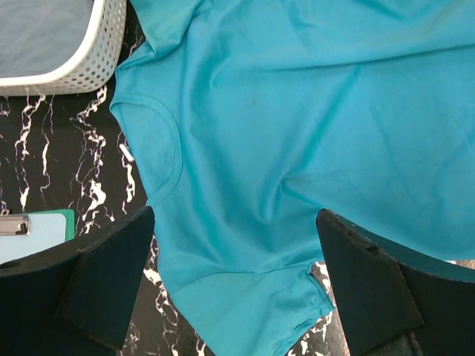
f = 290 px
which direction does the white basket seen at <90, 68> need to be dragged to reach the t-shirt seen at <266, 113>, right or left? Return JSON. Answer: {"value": "right"}
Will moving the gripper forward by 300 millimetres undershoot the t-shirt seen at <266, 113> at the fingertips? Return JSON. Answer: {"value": false}
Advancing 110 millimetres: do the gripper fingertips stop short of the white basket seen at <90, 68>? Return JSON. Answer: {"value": true}
